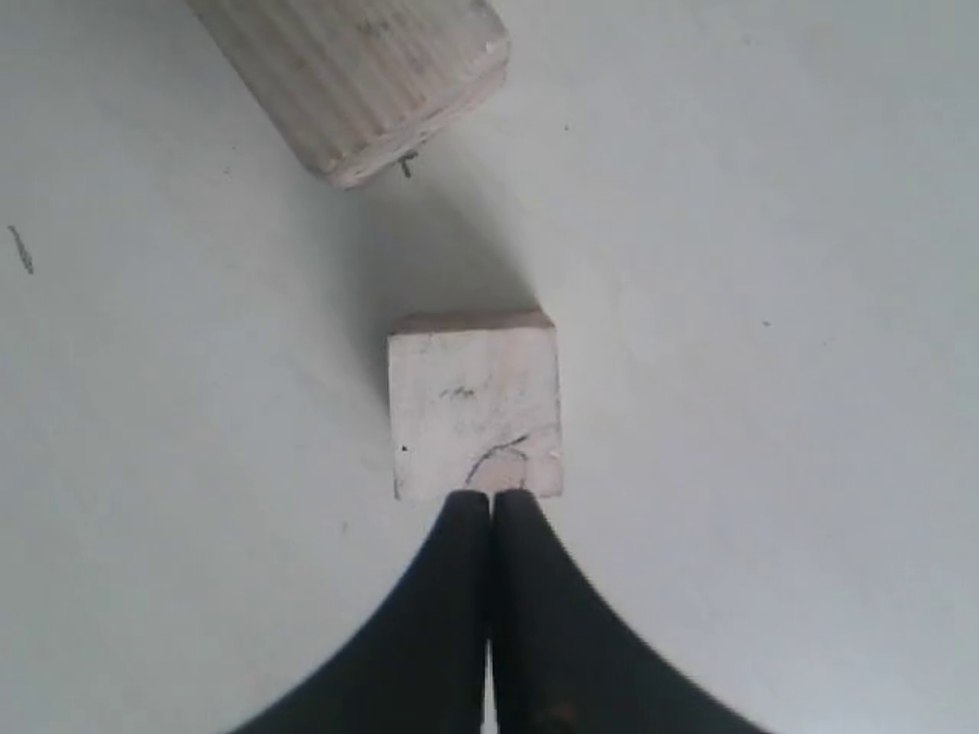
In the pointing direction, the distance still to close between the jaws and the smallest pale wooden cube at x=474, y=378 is 5 centimeters.
